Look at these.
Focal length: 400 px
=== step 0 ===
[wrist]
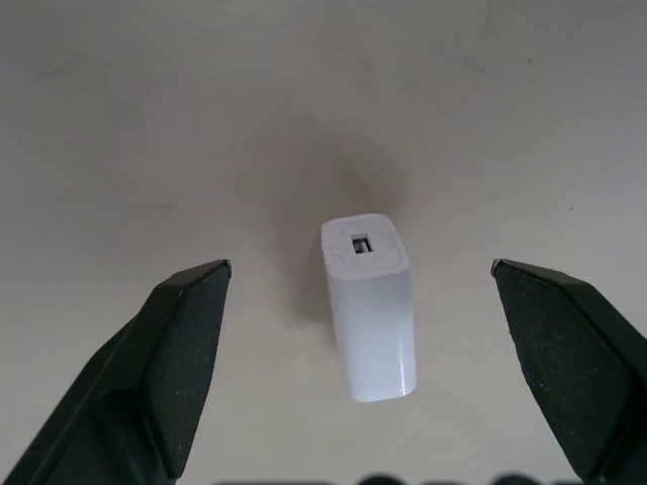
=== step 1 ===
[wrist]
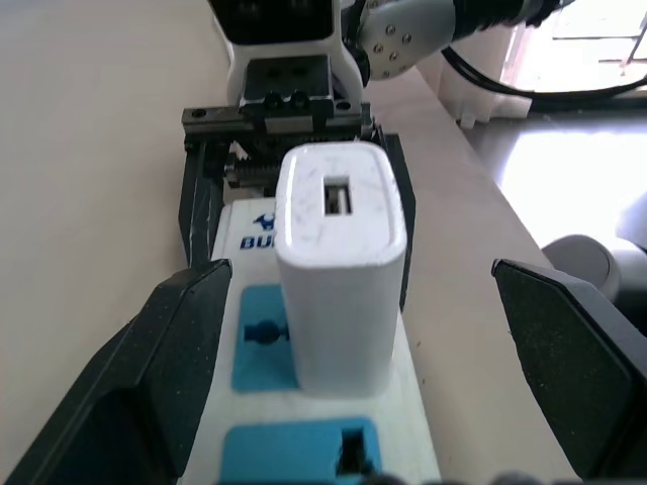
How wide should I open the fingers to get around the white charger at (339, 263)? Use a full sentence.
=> From the image, the width of the white charger at (339, 263) is estimated at 2.6 cm.
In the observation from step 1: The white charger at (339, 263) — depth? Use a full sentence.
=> Measured from the camera, the white charger at (339, 263) is 8.1 cm away.
